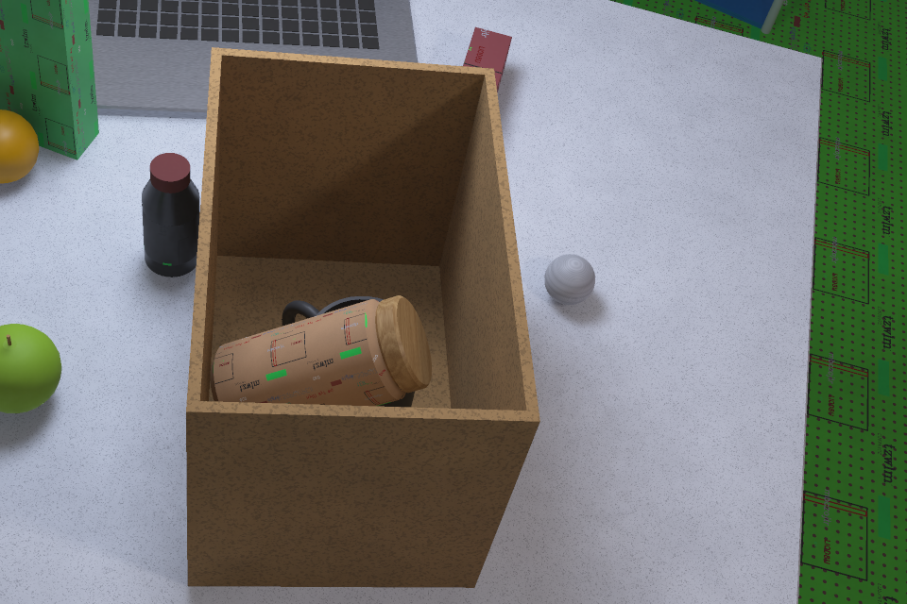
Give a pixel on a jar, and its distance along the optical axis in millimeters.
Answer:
[329, 359], 800 millimeters

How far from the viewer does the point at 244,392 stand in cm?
81.5

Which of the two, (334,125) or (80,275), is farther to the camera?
(80,275)

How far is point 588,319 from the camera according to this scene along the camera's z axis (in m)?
1.069

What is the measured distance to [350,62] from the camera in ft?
2.924

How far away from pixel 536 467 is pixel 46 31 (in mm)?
507

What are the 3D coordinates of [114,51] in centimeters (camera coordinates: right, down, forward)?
(-31.0, -23.0, 115.9)

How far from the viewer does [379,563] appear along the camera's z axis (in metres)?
0.860

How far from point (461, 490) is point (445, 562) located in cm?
9.9

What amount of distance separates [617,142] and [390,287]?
11.66 inches

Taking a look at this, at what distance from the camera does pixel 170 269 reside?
101.8 cm

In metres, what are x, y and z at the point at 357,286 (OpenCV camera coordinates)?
(-0.079, -0.013, 1.047)

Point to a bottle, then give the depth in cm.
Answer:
(170, 216), 96.9 cm

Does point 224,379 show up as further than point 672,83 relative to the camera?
No

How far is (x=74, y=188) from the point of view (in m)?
1.067

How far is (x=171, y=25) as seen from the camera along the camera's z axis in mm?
1192

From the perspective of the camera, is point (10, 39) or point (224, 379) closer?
point (224, 379)

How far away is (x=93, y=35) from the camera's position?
116.7 cm

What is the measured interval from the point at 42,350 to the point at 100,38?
0.386m
